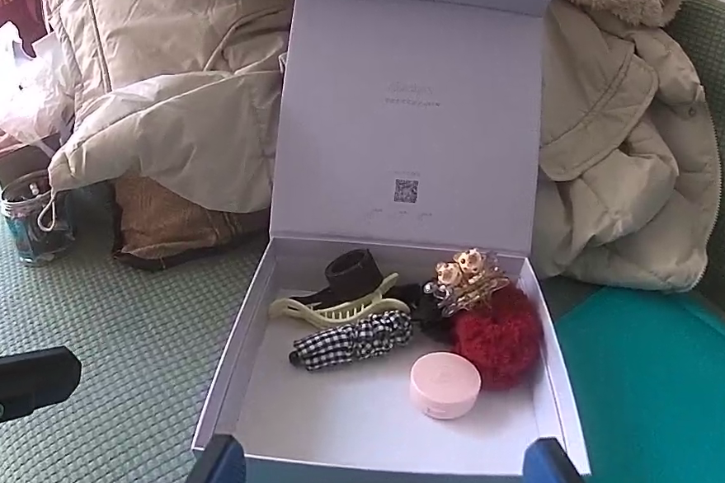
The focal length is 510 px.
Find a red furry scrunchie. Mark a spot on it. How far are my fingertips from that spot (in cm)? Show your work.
Where the fingertips would meet: at (385, 446), depth ≈ 12.9 cm
Red furry scrunchie: at (498, 338), depth ≈ 35.1 cm
Forward = object depth - fingertip depth = 35.1 - 12.9 = 22.2 cm
Right of the fingertips ≈ 8.1 cm
Down from the fingertips ≈ -1.5 cm
Distance = √(forward² + right² + down²) = √(22.2² + 8.1² + (-1.5)²) = 23.7 cm
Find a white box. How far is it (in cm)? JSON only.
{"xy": [416, 59], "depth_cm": 39.9}
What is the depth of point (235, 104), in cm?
39.2
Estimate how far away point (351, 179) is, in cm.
41.4
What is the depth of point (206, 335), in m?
0.408
